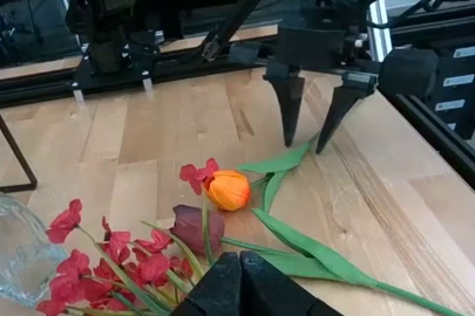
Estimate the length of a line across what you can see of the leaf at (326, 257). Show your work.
True span ≈ 10.7 cm
Edge pixels: (252, 210), (372, 286)
Span in pixels = √((372 - 252)² + (286 - 210)²) = 142 px
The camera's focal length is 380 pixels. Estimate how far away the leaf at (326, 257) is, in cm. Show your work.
Distance from the camera = focal length × true span / span in pixels = 380 × 10.7 / 142 = 28.6 cm
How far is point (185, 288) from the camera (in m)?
0.282
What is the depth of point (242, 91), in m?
0.531
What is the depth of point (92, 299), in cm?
27.0
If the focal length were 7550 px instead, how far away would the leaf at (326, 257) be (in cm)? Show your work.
Distance from the camera = focal length × true span / span in pixels = 7550 × 10.7 / 142 = 568.9 cm
